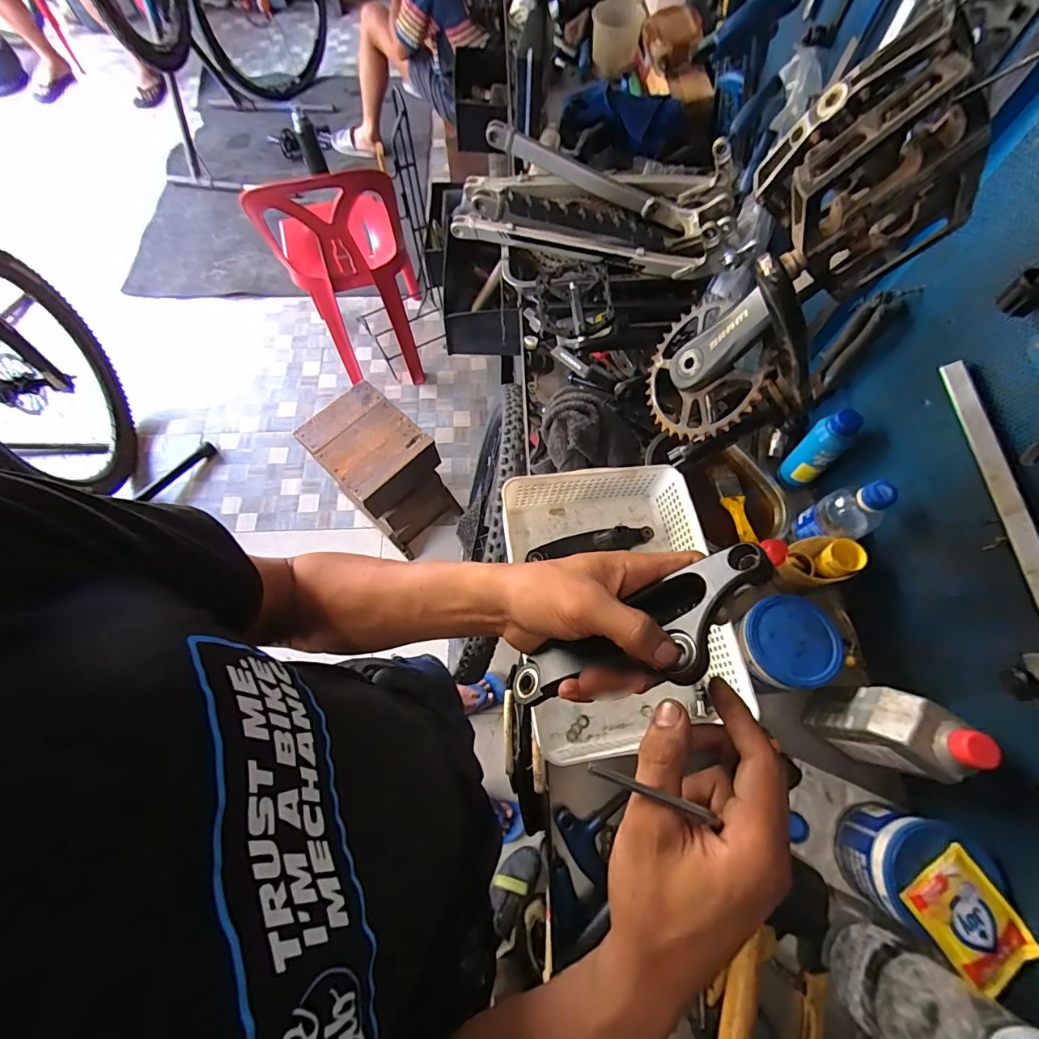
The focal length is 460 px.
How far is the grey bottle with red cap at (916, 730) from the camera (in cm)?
48.7
